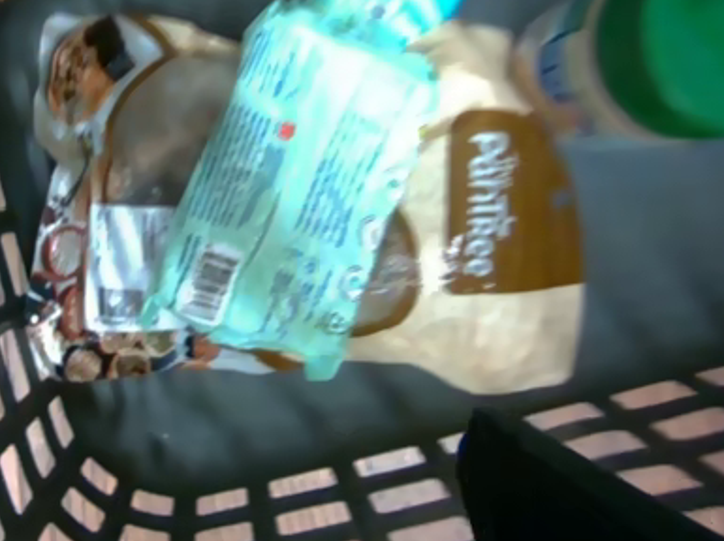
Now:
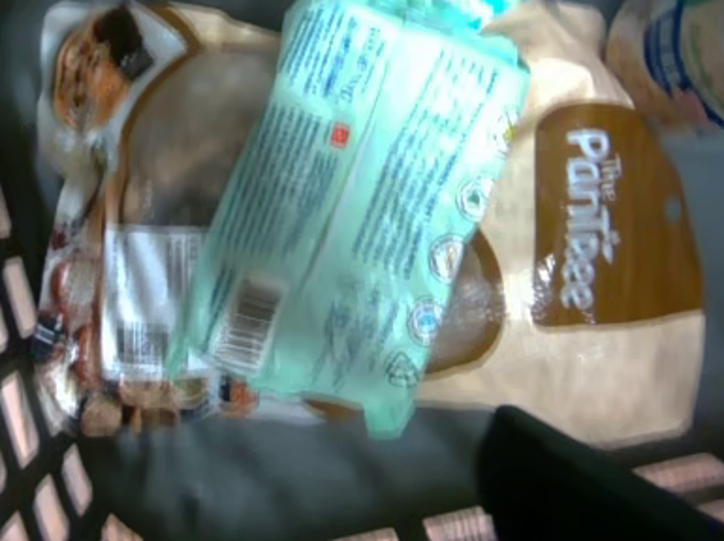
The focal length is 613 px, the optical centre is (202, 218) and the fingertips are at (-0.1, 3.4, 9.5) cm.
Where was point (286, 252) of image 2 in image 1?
[241, 226]
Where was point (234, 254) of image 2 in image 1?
[198, 228]
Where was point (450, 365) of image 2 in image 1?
[377, 325]
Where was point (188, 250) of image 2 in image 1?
[161, 225]
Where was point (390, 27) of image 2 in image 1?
[327, 44]
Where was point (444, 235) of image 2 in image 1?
[370, 215]
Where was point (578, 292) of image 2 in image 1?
[478, 264]
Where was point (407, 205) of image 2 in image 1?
[340, 189]
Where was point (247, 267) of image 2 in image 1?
[209, 239]
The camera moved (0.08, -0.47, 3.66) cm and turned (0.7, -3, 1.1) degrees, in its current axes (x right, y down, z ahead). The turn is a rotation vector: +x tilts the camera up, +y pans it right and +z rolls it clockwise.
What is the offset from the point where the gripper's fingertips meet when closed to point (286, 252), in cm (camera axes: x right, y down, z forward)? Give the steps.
In image 1: (241, 226)
Lens distortion: small
With the camera's turn undone = (241, 226) rotated by (-0.7, 3, -1.1) degrees = (274, 232)
Shift in y = 232 − 252 = -20 px
Pixels from centre = 232 − 218 = 14 px
Depth = (focal length × move down − pixels from centre × move ahead) ÷ shift = (613 × (-0.47) − 14 × 3.66) ÷ (-20) = (-288.11 − 51.24) ÷ (-20) = -339.35 ÷ (-20) = 17.0 cm
Right of the camera = (x − centre x) × depth ÷ focal length = (286 − 202) × 17.0 ÷ 613 = 2.3 cm
Down from the camera = (y − centre y) × depth ÷ focal length = (252 − 218) × 17.0 ÷ 613 = 0.9 cm
Offset = (right, down, depth) − fingertips = (2.3, 0.9, 17.0) − (-0.1, 3.4, 9.5) = (2.4, -2.5, 7.5) cm
Is that point where the fingertips would close? no
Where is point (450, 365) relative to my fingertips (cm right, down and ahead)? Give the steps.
In image 1: (377, 325)
Lens distortion: small
With the camera's turn undone = (377, 325) rotated by (-0.7, 3, -1.1) degrees = (415, 331)
Shift in x = 415 − 450 = -35 px
Pixels from centre = 415 − 202 = 213 px
Depth = (focal length × move right − pixels from centre × move ahead) ÷ shift = (613 × 0.08 − 213 × 3.66) ÷ (-35) = (49.04 − 779.58) ÷ (-35) = -730.54 ÷ (-35) = 20.9 cm
Right of the camera = (x − centre x) × depth ÷ focal length = (450 − 202) × 20.9 ÷ 613 = 8.5 cm
Down from the camera = (y − centre y) × depth ÷ focal length = (365 − 218) × 20.9 ÷ 613 = 5.0 cm
Offset = (right, down, depth) − fingertips = (8.5, 5.0, 20.9) − (-0.1, 3.4, 9.5) = (8.6, 1.6, 11.4) cm
Is that point where the fingertips would close? no
